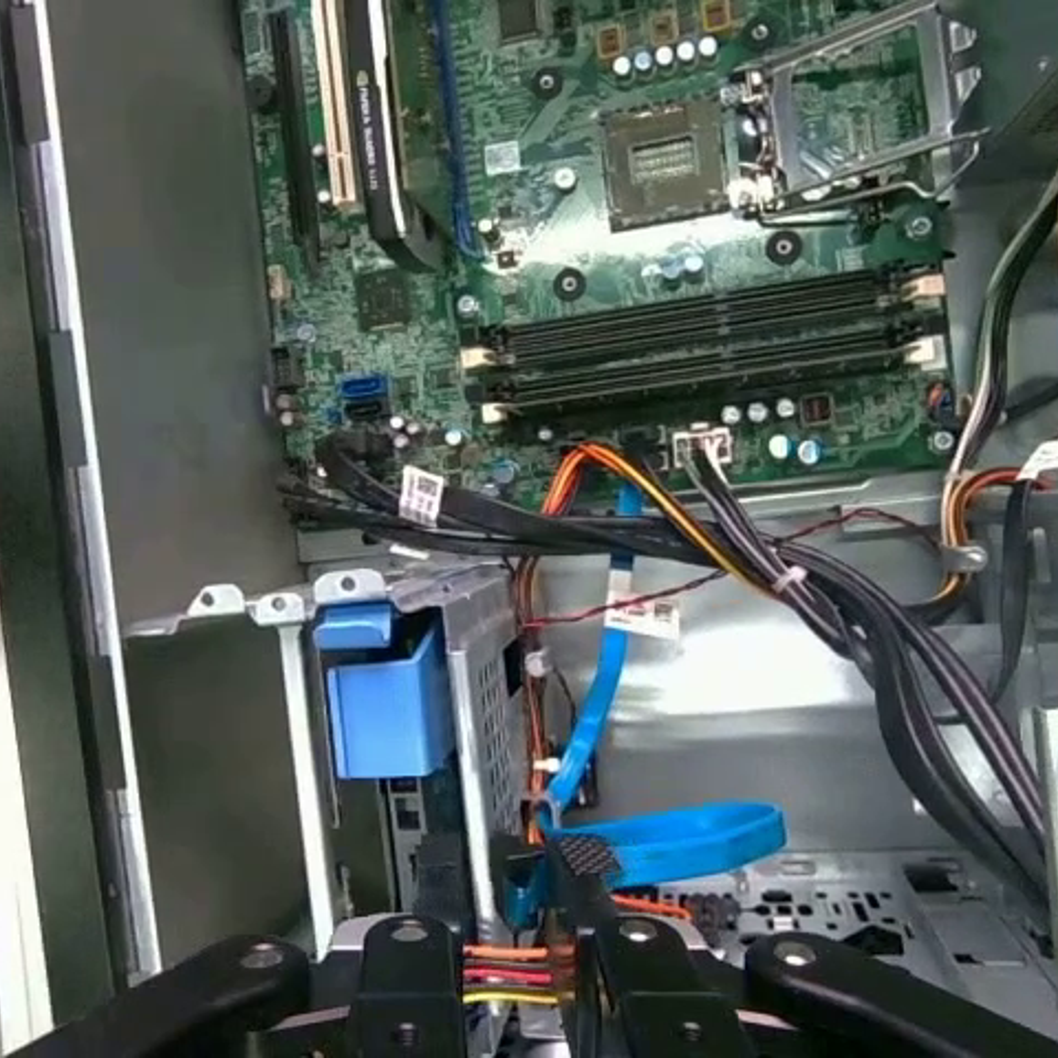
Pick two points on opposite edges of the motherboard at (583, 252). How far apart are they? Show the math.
Actual size ≈ 24.7 cm
Edges: (265, 252), (944, 252)
Size in pixels = 944 − 265 = 679 px
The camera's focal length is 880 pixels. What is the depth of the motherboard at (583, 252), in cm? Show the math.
Distance = focal length × actual size / size in pixels = 880 × 24.7 / 679 = 32.0 cm
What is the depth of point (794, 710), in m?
0.327
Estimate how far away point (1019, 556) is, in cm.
22.9
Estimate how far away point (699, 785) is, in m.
0.337
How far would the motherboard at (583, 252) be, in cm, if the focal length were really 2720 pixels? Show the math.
Distance = focal length × actual size / size in pixels = 2720 × 24.7 / 679 = 98.9 cm
